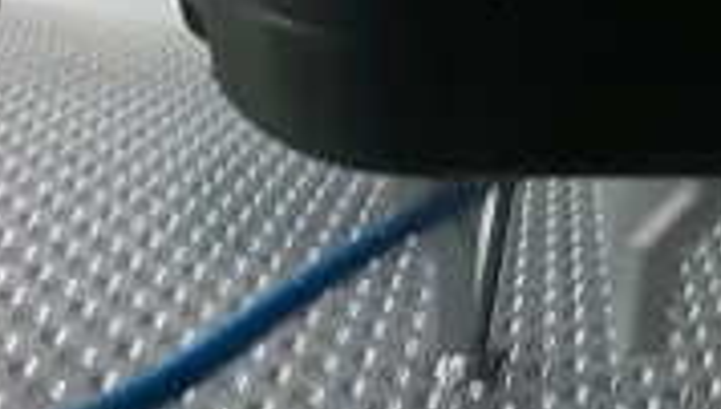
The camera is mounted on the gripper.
<question>Which lies at a shorter distance from the camera: the surface at (x=103, y=285) or the surface at (x=99, y=103)?</question>
<answer>surface at (x=103, y=285)</answer>
<question>What distance is the surface at (x=83, y=305) from the camera at? [cm] Leave out the unit.</question>
<answer>35.2</answer>
<question>From where the camera sits, does the surface at (x=532, y=402) lie nearer than the surface at (x=58, y=228)? (yes/no)</question>
<answer>Yes</answer>
<question>how much further back is the surface at (x=42, y=14) compared to the surface at (x=164, y=151)
[cm] Leave out the unit.</question>
<answer>22.4</answer>
<question>The surface at (x=103, y=285) and the surface at (x=58, y=228): distance? [cm] Leave out the unit.</question>
<answer>4.5</answer>
